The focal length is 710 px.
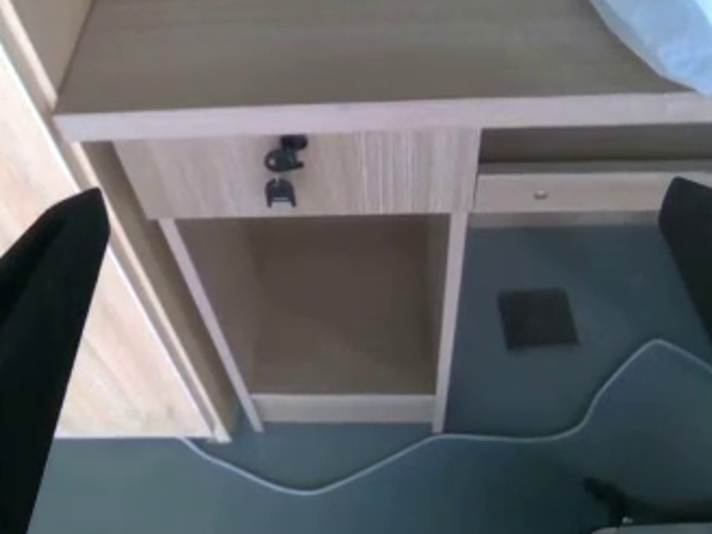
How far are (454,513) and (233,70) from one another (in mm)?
741

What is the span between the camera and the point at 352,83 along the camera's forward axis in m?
0.521

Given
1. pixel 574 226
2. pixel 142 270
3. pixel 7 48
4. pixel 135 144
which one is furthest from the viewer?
pixel 574 226

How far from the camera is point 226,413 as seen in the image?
1.020 m

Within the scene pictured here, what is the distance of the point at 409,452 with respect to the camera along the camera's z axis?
1.078 m

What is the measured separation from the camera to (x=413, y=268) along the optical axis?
110.3 centimetres

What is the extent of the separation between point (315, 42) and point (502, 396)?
0.735m

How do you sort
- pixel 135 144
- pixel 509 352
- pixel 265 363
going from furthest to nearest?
1. pixel 509 352
2. pixel 265 363
3. pixel 135 144

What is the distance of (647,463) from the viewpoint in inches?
42.28

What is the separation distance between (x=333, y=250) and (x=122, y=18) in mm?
599

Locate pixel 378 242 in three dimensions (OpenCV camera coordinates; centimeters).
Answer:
(3.3, -3.9, 112.9)

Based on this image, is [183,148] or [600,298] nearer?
[183,148]

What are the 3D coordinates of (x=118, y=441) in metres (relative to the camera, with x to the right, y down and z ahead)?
(-0.373, 0.273, 1.097)

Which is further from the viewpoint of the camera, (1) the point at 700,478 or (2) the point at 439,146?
(1) the point at 700,478

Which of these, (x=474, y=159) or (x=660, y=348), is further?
(x=660, y=348)

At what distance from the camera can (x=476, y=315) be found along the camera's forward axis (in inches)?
47.35

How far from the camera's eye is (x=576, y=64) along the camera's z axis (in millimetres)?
527

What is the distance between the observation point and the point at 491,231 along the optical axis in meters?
1.297

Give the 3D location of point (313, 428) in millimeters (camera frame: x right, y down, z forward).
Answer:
(-68, 248, 1098)

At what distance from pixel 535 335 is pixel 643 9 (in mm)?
745

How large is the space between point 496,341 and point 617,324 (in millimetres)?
204

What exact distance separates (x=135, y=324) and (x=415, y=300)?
0.455 metres

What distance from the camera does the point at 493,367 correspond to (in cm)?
115.1
